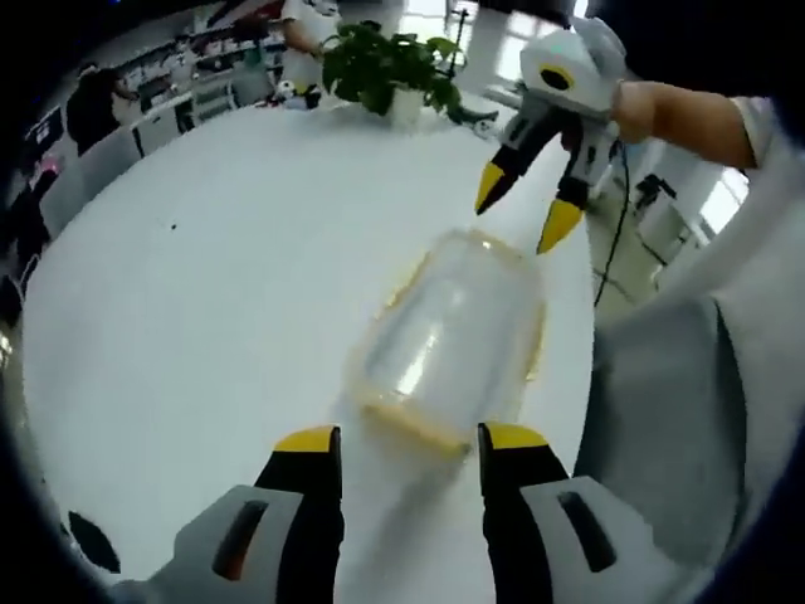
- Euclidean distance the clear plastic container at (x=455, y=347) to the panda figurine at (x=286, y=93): 39.6 in
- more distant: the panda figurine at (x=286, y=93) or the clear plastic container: The panda figurine
